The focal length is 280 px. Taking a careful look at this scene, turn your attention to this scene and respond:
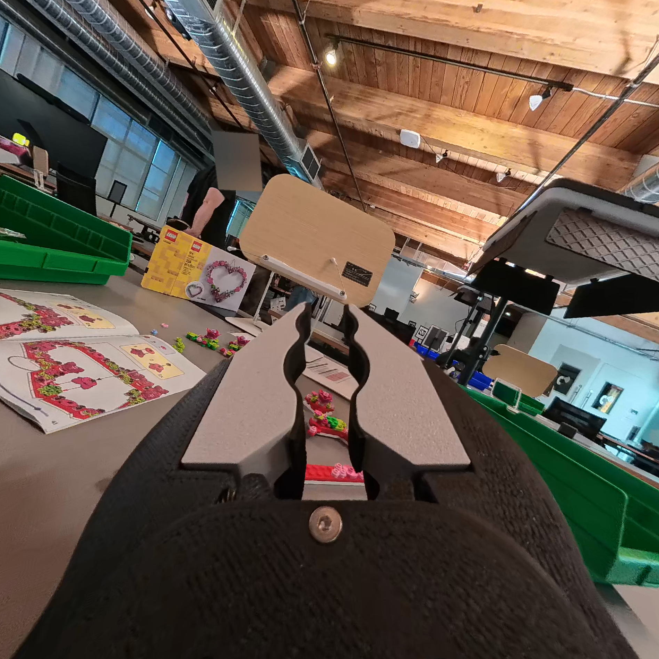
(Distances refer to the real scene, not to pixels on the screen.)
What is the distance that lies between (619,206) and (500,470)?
495 mm

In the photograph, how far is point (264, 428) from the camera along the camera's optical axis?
0.072 meters

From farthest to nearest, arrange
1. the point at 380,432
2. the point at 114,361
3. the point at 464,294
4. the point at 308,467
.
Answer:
the point at 464,294
the point at 114,361
the point at 308,467
the point at 380,432

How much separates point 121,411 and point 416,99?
427.7 cm

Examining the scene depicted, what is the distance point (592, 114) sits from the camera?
8.497 feet

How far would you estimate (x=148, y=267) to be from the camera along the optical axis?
0.577 metres

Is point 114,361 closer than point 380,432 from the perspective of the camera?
No

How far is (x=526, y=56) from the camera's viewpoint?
201.9 centimetres

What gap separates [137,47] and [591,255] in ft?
19.587

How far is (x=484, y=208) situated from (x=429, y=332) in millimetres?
2154

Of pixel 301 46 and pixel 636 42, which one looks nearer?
pixel 636 42

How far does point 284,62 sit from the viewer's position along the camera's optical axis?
3.696 metres

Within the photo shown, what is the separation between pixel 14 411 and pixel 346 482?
0.246m

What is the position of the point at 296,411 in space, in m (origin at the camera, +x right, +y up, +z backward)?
(-0.009, -0.023, -0.076)

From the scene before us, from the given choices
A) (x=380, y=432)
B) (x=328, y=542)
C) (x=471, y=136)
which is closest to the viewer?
(x=328, y=542)

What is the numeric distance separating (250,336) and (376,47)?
11.664ft

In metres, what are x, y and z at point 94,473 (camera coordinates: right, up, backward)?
(-0.137, -0.085, -0.161)

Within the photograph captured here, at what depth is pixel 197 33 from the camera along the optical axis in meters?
2.566

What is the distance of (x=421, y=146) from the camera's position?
3712mm

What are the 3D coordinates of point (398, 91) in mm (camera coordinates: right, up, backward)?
(808, 2792, -3333)

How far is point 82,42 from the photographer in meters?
4.039

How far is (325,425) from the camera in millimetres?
323
